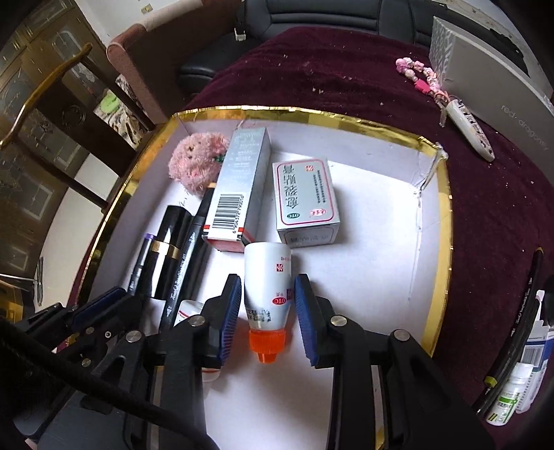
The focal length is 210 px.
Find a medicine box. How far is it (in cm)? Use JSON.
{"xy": [305, 197], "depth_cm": 11.5}
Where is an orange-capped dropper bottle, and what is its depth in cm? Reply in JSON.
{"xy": [266, 294], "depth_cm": 11.0}
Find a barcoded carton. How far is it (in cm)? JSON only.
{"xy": [239, 194], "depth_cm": 13.4}
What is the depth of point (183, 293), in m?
0.13
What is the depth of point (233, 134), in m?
0.16
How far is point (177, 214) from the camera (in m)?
0.15
